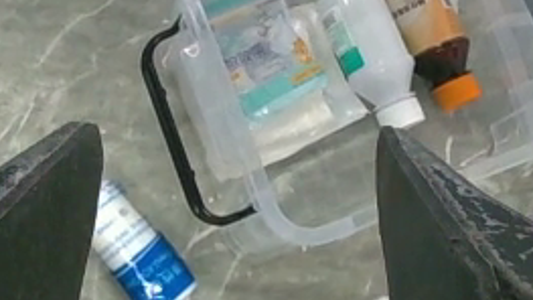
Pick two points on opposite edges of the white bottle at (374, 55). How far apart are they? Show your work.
Physical size: about 4.3 cm
Endpoints: (344, 70), (405, 42)
Size in pixels = sqrt((405 - 344)^2 + (70 - 42)^2) = 67 px
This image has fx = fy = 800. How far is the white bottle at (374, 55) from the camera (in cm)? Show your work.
Distance = focal length * physical size / size in pixels = 800 * 4.3 / 67 = 51.3 cm
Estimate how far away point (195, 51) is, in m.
0.399
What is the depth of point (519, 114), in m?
0.522
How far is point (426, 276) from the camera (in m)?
0.103
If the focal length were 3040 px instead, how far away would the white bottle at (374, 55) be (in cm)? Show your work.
Distance = focal length * physical size / size in pixels = 3040 * 4.3 / 67 = 195.1 cm
